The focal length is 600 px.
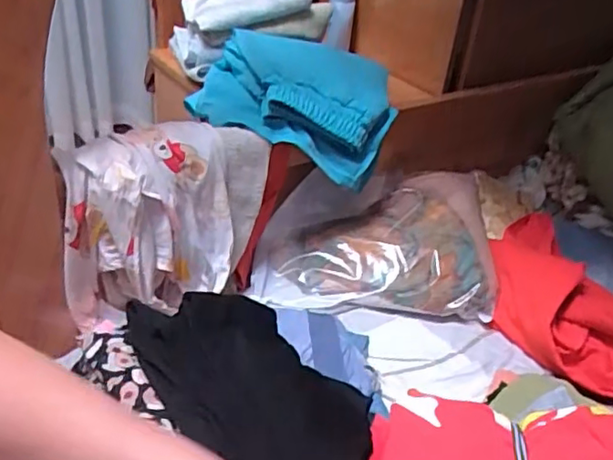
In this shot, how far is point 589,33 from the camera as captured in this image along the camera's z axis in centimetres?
124.4

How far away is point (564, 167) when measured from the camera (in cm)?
109.3

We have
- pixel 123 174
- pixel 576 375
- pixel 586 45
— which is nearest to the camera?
pixel 123 174

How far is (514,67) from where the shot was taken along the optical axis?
112.0 cm

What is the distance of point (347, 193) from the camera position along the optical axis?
0.90 metres

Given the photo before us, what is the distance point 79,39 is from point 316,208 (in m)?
1.95

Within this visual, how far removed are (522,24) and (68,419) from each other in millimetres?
951

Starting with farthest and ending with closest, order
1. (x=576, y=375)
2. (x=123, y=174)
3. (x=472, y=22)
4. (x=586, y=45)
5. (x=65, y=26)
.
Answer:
(x=65, y=26), (x=586, y=45), (x=472, y=22), (x=576, y=375), (x=123, y=174)

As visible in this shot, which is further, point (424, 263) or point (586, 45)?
point (586, 45)

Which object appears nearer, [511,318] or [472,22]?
[511,318]

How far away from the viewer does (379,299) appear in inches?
33.42

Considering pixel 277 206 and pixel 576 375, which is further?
pixel 277 206

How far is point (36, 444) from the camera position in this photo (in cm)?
30.9

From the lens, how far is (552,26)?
108.9 centimetres

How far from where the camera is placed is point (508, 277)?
878 millimetres

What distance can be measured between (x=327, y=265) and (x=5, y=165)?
44.0 centimetres

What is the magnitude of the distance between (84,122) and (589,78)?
6.771 feet

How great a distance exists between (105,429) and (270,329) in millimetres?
358

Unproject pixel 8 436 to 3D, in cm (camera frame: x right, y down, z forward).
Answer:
(-15.3, 10.6, 30.7)

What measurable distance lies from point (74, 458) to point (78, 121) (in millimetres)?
2485

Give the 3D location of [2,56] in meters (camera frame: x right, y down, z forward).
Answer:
(-0.294, -0.168, 0.578)

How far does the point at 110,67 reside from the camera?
8.051ft

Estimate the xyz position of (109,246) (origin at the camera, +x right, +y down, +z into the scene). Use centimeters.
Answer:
(-23.0, 2.0, 69.6)
